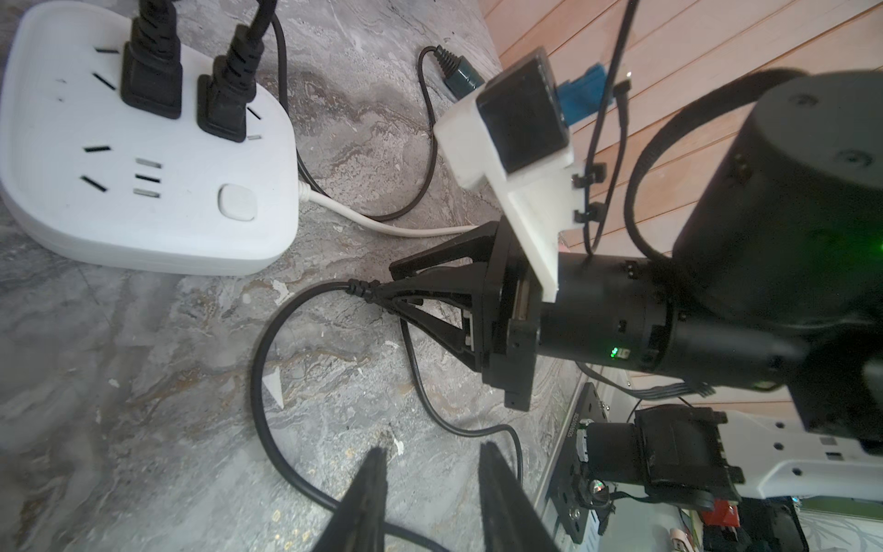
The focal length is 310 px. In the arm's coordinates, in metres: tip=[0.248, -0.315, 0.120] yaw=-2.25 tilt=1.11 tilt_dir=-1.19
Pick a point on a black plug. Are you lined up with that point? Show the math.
Black plug: at (151, 50)
Spot straight below the gripper: (294, 448)
Error right in the picture ≈ -0.100 m
Error up in the picture ≈ 0.125 m
Picture right, in the arm's axes = (cos(yaw), sin(yaw)) = (cos(-2.25), sin(-2.25)) = (-0.628, -0.778)
Picture up, in the arm's axes = (-sin(yaw), cos(yaw)) = (0.778, -0.628)
Move = error right × picture right + error up × picture up = -0.100 × (-0.628, -0.778) + 0.125 × (0.778, -0.628) = (0.160, -0.001) m
New position = tip + move = (0.248, -0.315) + (0.160, -0.001) = (0.408, -0.316) m
Length of the move = √(0.160² + (-0.001)²) = 0.160 m
Lined up (within 0.02 m)? 0.160 ≥ 0.02, so no
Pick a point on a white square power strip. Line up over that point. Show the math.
White square power strip: at (130, 190)
Spot straight below the gripper: (294, 448)
Error right in the picture ≈ -0.091 m
Error up in the picture ≈ 0.084 m
Picture right, in the arm's axes = (cos(yaw), sin(yaw)) = (cos(-2.25), sin(-2.25)) = (-0.628, -0.778)
Picture up, in the arm's axes = (-sin(yaw), cos(yaw)) = (0.778, -0.628)
Move = error right × picture right + error up × picture up = -0.091 × (-0.628, -0.778) + 0.084 × (0.778, -0.628) = (0.122, 0.018) m
New position = tip + move = (0.248, -0.315) + (0.122, 0.018) = (0.370, -0.297) m
Length of the move = √(0.122² + 0.018²) = 0.123 m
Already lined up (within 0.02 m)? 0.123 ≥ 0.02, so no
